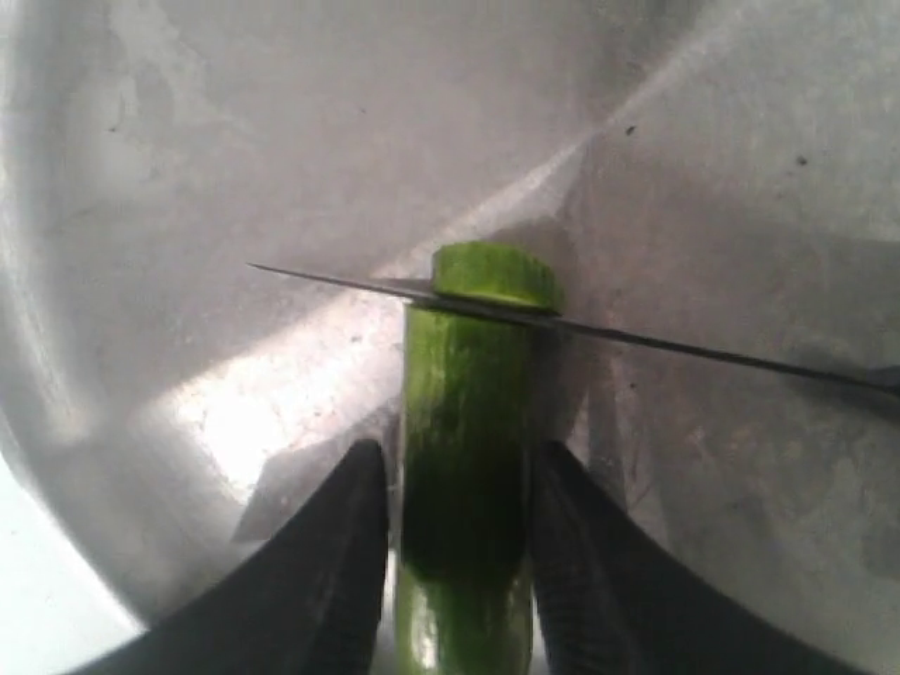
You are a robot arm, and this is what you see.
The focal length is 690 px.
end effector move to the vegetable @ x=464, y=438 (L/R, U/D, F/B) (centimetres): right 0.1, up 1.4, back 0.6
